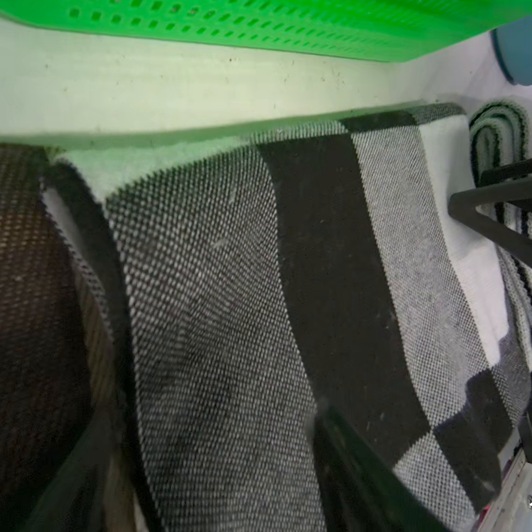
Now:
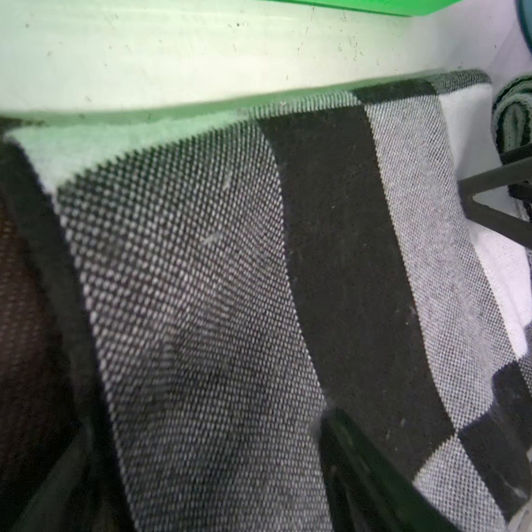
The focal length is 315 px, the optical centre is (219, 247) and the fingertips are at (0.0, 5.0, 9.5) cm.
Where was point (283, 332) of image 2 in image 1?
[275, 328]
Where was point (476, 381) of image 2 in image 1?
[450, 383]
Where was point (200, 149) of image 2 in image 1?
[211, 169]
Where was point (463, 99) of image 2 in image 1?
[441, 128]
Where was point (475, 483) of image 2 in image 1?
[448, 476]
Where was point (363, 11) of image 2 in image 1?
[346, 58]
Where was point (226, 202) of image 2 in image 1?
[231, 213]
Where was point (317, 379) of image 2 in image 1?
[304, 371]
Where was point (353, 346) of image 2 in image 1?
[337, 344]
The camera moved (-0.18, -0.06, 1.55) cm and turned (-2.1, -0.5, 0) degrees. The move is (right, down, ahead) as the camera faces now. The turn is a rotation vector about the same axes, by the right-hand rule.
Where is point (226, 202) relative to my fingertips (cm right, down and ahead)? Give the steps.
In image 1: (231, 213)
Lens distortion: small
Corrected for the turn = (231, 213) rotated by (2.1, 0.5, 0) degrees = (234, 201)
Parallax in x = 234 - 226 = 8 px, too small to triangulate
Depth ~ 10.5 cm
Right of the camera = (x - centre x) * depth / focal length = (226 - 219) * 10.5 / 315 = 0.2 cm
Down from the camera = (y - centre y) * depth / focal length = (202 - 247) * 10.5 / 315 = -1.5 cm
Offset = (right, down, depth) - fingertips = (0.2, -1.5, 10.5) - (0.0, 5.0, 9.5) = (0.2, -6.5, 1.0) cm
Is that point where the fingertips would close? no
